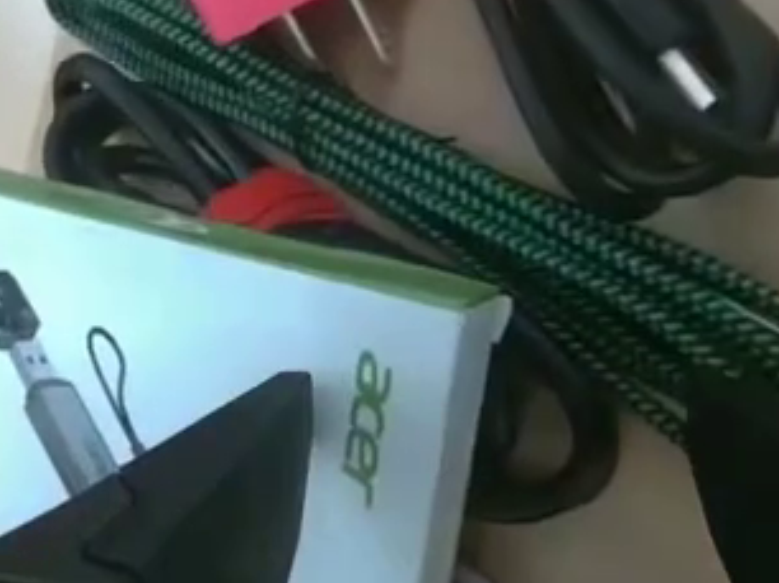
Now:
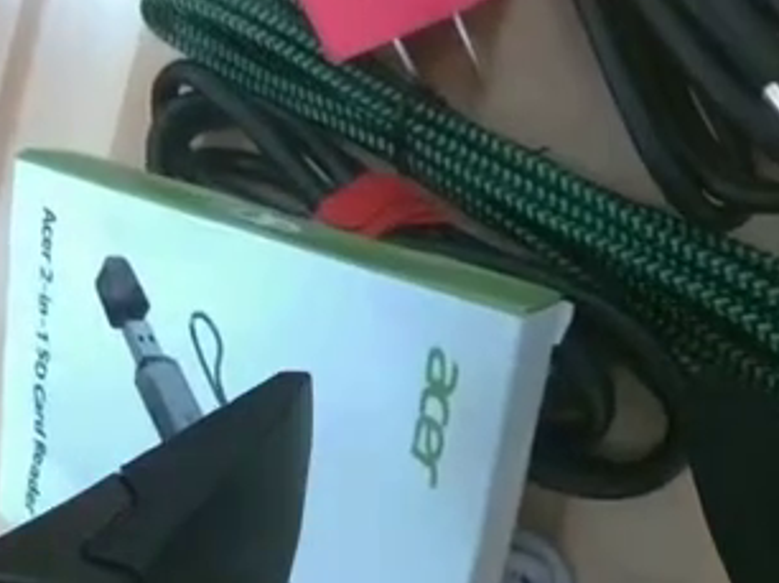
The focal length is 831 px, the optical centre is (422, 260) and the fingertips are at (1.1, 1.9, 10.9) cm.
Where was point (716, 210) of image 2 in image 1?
[620, 195]
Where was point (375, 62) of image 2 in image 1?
[274, 47]
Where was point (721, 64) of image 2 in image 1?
[612, 29]
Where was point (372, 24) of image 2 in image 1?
out of view
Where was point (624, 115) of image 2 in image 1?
[514, 90]
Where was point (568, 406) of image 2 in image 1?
[490, 418]
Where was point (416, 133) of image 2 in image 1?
[312, 123]
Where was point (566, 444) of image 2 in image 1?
[490, 460]
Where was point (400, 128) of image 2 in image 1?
[297, 118]
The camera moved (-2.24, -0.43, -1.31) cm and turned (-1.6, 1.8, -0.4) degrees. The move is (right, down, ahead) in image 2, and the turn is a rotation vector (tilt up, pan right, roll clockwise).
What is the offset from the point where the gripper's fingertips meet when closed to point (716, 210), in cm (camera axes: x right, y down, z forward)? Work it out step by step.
In image 1: (620, 195)
Lens distortion: small
With the camera's turn undone = (620, 195) rotated by (1.6, -1.8, 0.4) degrees = (594, 173)
Disparity in x = 594 − 716 = -122 px
Pixels from centre = 594 − 422 = 172 px
Depth = (focal length × move right − pixels from centre × move ahead) ÷ disparity = (831 × (-2.24) − 172 × (-1.31)) ÷ (-122) = (-1861.44 − (-225.32)) ÷ (-122) = -1636.12 ÷ (-122) = 13.4 cm
Right of the camera = (x − centre x) × depth ÷ focal length = (716 − 422) × 13.4 ÷ 831 = 4.7 cm
Down from the camera = (y − centre y) × depth ÷ focal length = (210 − 260) × 13.4 ÷ 831 = -0.8 cm
Offset = (right, down, depth) − fingertips = (4.7, -0.8, 13.4) − (1.1, 1.9, 10.9) = (3.6, -2.7, 2.5) cm
If I closed now, would that point be between the fingertips? no
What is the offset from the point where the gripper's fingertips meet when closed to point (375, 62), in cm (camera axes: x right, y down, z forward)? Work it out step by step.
In image 1: (274, 47)
Lens distortion: small
With the camera's turn undone = (274, 47) rotated by (1.6, -1.8, 0.4) degrees = (247, 20)
Disparity in x = 247 − 375 = -128 px
Pixels from centre = 247 − 422 = -175 px
Depth = (focal length × move right − pixels from centre × move ahead) ÷ disparity = (831 × (-2.24) − (-175) × (-1.31)) ÷ (-128) = (-1861.44 − 229.25) ÷ (-128) = -2090.69 ÷ (-128) = 16.3 cm
Right of the camera = (x − centre x) × depth ÷ focal length = (375 − 422) × 16.3 ÷ 831 = -0.9 cm
Down from the camera = (y − centre y) × depth ÷ focal length = (62 − 260) × 16.3 ÷ 831 = -3.9 cm
Offset = (right, down, depth) − fingertips = (-0.9, -3.9, 16.3) − (1.1, 1.9, 10.9) = (-2.0, -5.8, 5.4) cm
If I closed now, would that point be between the fingertips? no
